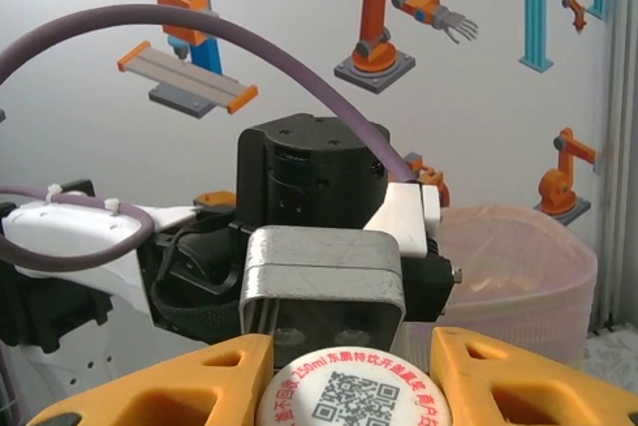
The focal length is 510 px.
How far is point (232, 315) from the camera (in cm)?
25.1
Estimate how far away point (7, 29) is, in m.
0.650
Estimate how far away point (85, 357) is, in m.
0.444
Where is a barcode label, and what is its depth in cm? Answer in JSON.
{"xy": [354, 401], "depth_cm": 7.7}
